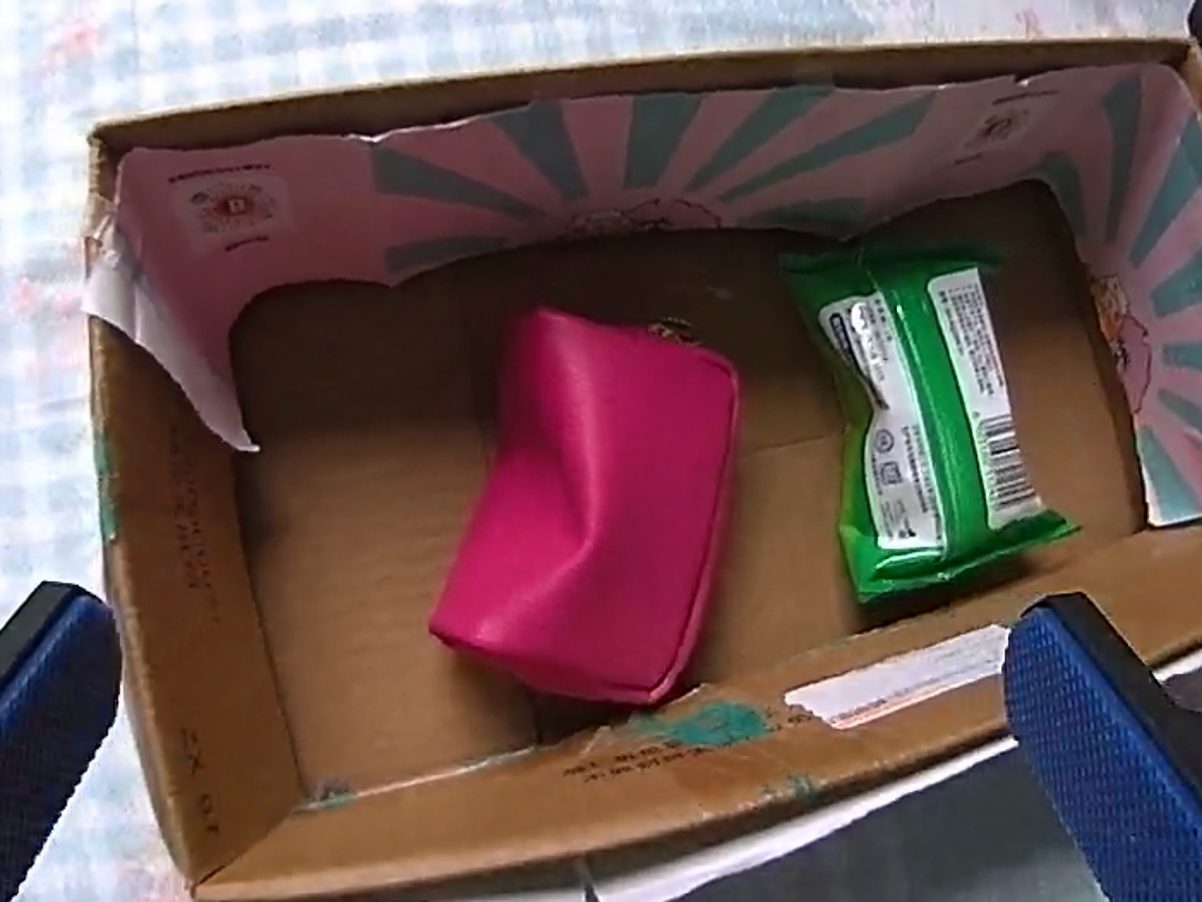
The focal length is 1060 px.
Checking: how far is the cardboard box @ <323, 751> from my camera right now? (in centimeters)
Close to 27.8 centimeters.
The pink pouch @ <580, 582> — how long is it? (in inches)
I'd put the pink pouch @ <580, 582> at 3.9 inches.
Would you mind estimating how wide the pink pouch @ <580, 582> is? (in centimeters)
Around 6.6 centimeters across.
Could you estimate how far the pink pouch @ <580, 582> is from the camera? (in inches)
Close to 10.0 inches.
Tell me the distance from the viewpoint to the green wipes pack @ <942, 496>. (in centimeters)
Close to 28.9 centimeters.
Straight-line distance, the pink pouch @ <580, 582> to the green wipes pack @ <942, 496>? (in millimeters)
approx 111 millimeters
